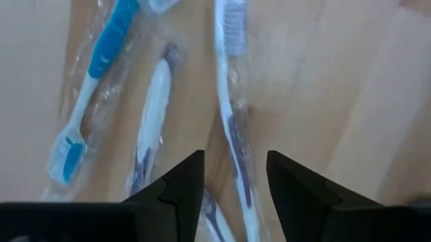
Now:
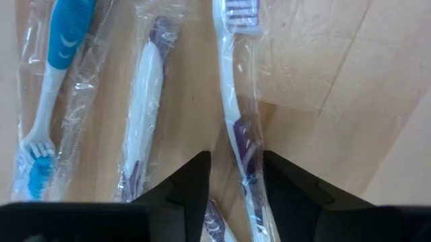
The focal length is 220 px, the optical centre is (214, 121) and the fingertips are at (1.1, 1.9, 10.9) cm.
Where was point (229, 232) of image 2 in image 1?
[220, 210]
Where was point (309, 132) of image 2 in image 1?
[278, 129]
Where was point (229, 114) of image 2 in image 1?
[225, 112]
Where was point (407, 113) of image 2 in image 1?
[346, 117]
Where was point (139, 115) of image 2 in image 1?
[153, 112]
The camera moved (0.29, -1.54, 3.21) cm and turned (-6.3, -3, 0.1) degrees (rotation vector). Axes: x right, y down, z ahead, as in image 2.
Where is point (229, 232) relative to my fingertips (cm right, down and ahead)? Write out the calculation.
Same point in image 1: (220, 210)
Lens distortion: small
With the camera's turn undone = (220, 210) rotated by (6.3, 3, -0.1) degrees = (231, 183)
Shift in y = 183 − 232 = -49 px
Pixels from centre = 183 − 121 = 62 px
Depth = (focal length × move down − pixels from centre × move ahead) ÷ shift = (220 × (-1.54) − 62 × 3.21) ÷ (-49) = (-338.8 − 199.02) ÷ (-49) = -537.82 ÷ (-49) = 11.0 cm
Right of the camera = (x − centre x) × depth ÷ focal length = (229 − 214) × 11.0 ÷ 220 = 0.8 cm
Down from the camera = (y − centre y) × depth ÷ focal length = (232 − 121) × 11.0 ÷ 220 = 5.5 cm
From the fingertips = (right, down, depth) − fingertips = (0.8, 5.5, 11.0) − (1.1, 1.9, 10.9) = (-0.3, 3.6, 0.1) cm
Between the fingers? no
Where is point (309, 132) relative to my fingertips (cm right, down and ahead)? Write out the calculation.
Same point in image 1: (278, 129)
Lens distortion: small
With the camera's turn undone = (278, 129) rotated by (6.3, 3, -0.1) degrees = (291, 105)
Shift in y = 105 − 132 = -27 px
Pixels from centre = 105 − 121 = -16 px
Depth = (focal length × move down − pixels from centre × move ahead) ÷ shift = (220 × (-1.54) − (-16) × 3.21) ÷ (-27) = (-338.8 − (-51.36)) ÷ (-27) = -287.44 ÷ (-27) = 10.6 cm
Right of the camera = (x − centre x) × depth ÷ focal length = (309 − 214) × 10.6 ÷ 220 = 4.6 cm
Down from the camera = (y − centre y) × depth ÷ focal length = (132 − 121) × 10.6 ÷ 220 = 0.5 cm
From the fingertips = (right, down, depth) − fingertips = (4.6, 0.5, 10.6) − (1.1, 1.9, 10.9) = (3.5, -1.4, -0.3) cm
Between the fingers? maybe
